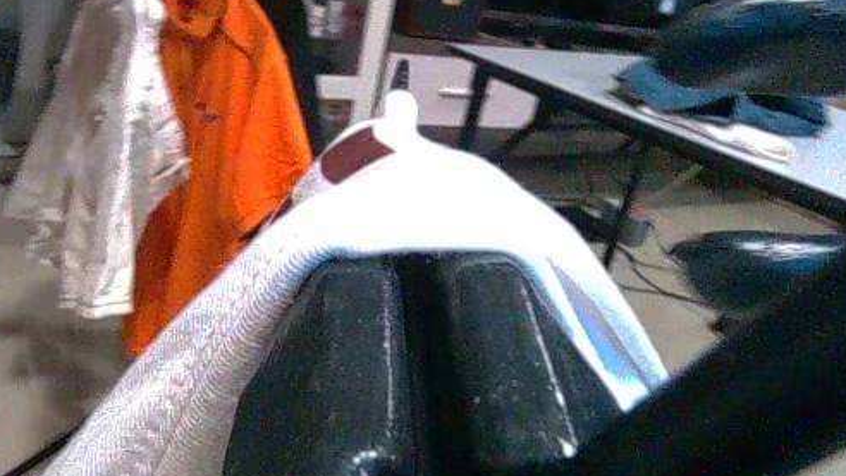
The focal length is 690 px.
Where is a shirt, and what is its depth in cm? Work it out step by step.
Pixel: (104, 160)
Opposite edges: (49, 106), (183, 149)
Size in the image = √((183 − 49)² + (149 − 106)²) = 141 px
True size ≈ 17.2 cm
Distance = focal length × true size / size in the image = 690 × 17.2 / 141 = 84.2 cm
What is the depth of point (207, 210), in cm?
93.3
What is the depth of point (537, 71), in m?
1.134
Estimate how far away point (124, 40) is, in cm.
82.0
